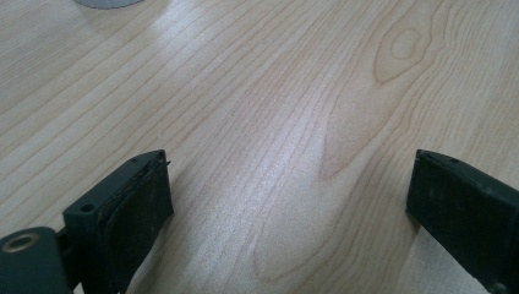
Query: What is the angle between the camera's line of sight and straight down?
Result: 27°
